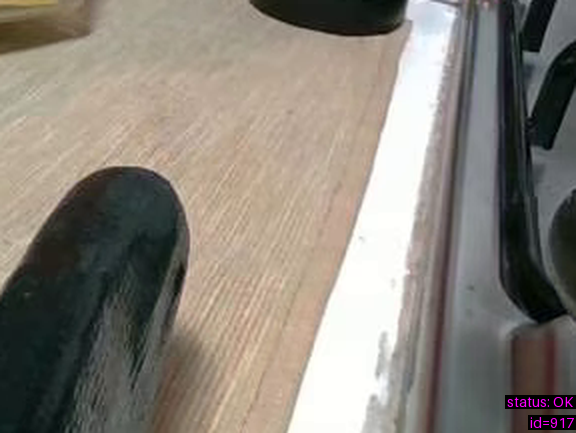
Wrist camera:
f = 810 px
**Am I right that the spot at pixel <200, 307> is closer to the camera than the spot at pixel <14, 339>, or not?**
no

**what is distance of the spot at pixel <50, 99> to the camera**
approximately 24.0 cm

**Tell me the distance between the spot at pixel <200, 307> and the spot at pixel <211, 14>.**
approximately 19.2 cm

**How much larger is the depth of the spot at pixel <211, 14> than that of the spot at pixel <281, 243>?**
approximately 13.6 cm

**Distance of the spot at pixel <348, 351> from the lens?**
approximately 16.7 cm

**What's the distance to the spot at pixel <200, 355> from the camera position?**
approximately 15.6 cm

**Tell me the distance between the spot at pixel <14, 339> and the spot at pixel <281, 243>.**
approximately 13.0 cm

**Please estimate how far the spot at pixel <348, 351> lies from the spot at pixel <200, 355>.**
approximately 3.1 cm

